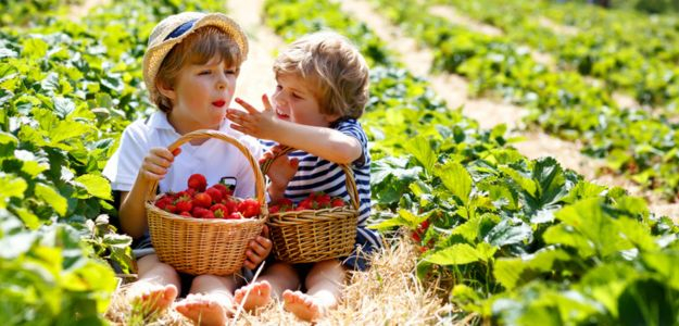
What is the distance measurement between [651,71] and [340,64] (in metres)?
9.78

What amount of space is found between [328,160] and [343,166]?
0.33ft

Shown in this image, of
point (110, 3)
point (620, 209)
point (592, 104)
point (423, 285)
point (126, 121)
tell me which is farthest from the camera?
point (110, 3)

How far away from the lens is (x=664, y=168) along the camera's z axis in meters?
6.78

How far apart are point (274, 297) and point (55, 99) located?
146cm

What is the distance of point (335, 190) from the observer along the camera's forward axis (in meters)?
3.71

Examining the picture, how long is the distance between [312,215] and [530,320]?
1.54 meters

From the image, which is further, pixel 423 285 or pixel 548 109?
pixel 548 109

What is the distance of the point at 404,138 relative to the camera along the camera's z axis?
15.9 ft

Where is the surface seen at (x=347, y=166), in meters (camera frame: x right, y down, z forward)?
(0.03, 0.02, 3.44)

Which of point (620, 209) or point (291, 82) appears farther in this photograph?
point (291, 82)

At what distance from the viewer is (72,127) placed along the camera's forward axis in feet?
9.84

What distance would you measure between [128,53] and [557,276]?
4690 millimetres

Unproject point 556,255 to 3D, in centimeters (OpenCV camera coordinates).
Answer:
(69, 30, 244)

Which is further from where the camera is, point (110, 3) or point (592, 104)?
point (110, 3)

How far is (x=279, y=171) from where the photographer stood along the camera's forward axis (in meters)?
3.66

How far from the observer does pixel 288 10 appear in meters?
13.5

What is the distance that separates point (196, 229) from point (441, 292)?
3.43ft

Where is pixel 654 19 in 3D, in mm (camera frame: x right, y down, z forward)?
(10358, -4733, 25047)

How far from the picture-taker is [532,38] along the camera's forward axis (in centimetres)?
1602

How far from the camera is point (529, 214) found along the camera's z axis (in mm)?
2920

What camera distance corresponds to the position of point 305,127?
3281mm

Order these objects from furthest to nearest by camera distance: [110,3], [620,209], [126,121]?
[110,3] → [126,121] → [620,209]
